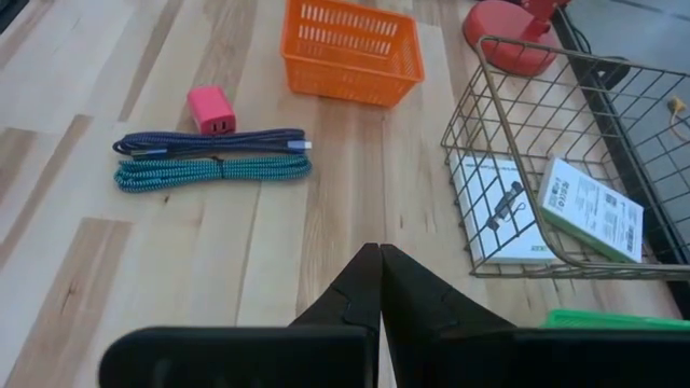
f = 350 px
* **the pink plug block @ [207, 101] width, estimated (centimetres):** 3.4
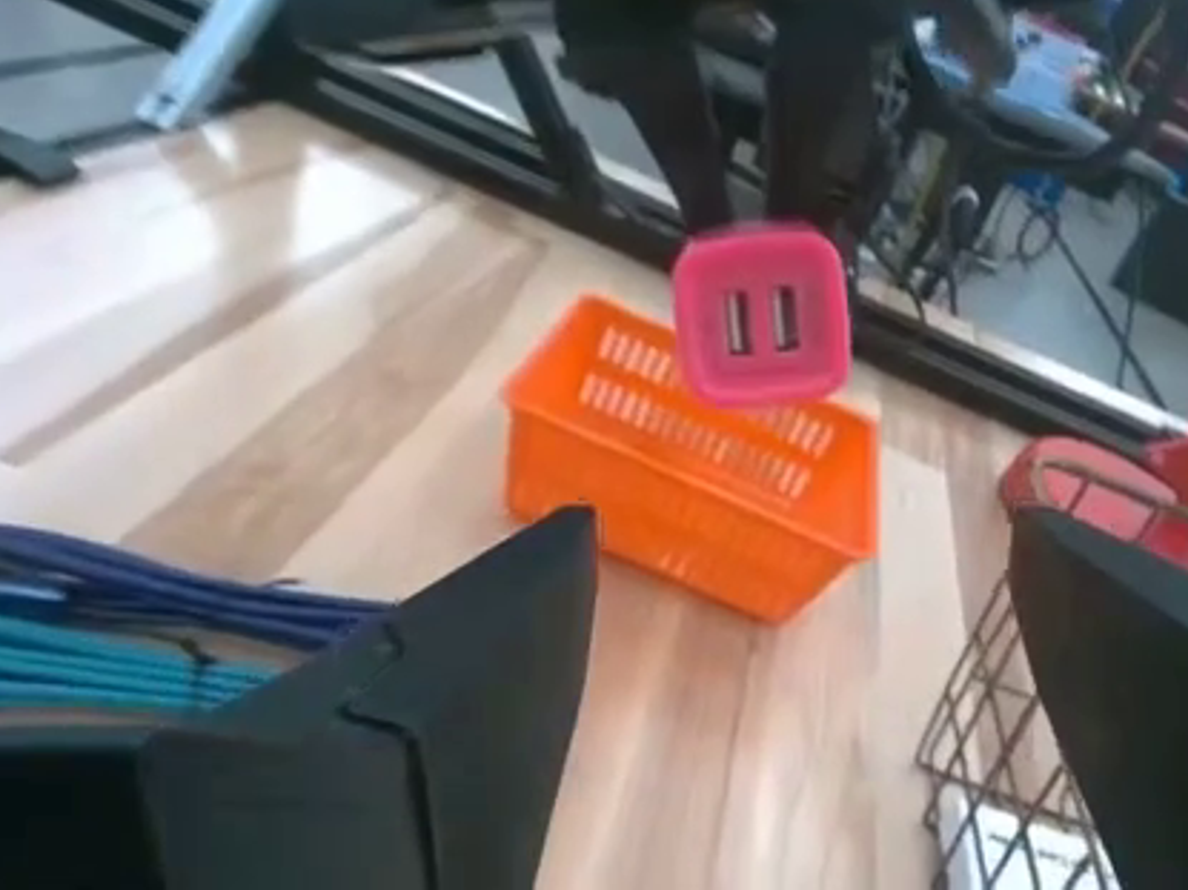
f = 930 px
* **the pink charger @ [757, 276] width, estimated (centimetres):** 3.3
